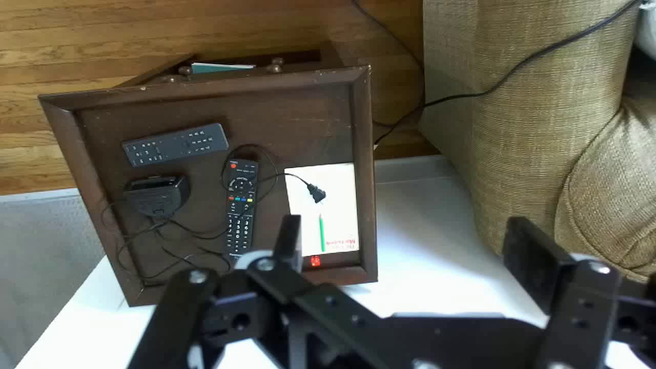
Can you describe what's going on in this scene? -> A dark brown piece of furniture with a raised rim holds two remotes, a tangle of black cables and a white paper item with a green mark on it. Beside it is some tan woven upholstery with a cushion, and black gripper parts reach in from the bottom of the view.
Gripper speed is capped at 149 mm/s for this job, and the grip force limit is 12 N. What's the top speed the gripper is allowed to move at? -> 149 mm/s
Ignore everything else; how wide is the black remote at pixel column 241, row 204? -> Roughly 1.8 inches.
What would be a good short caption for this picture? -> Remotes and cables beside a tan sofa
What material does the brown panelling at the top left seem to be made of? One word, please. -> Wood
